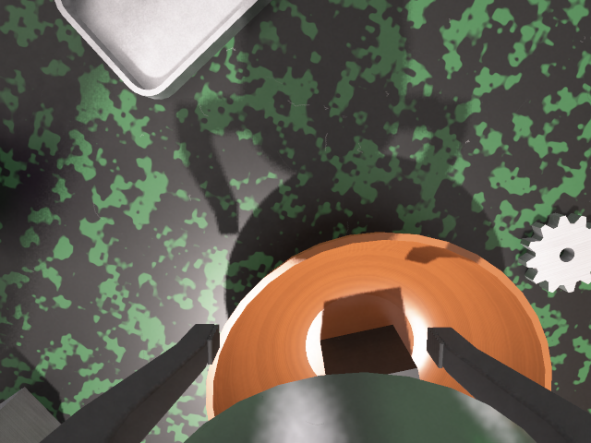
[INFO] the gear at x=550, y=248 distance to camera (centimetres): 20.4
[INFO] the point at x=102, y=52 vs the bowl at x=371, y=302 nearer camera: point at x=102, y=52
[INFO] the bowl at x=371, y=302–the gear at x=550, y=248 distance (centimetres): 9.9
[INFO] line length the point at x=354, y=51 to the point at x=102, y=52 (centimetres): 11.7
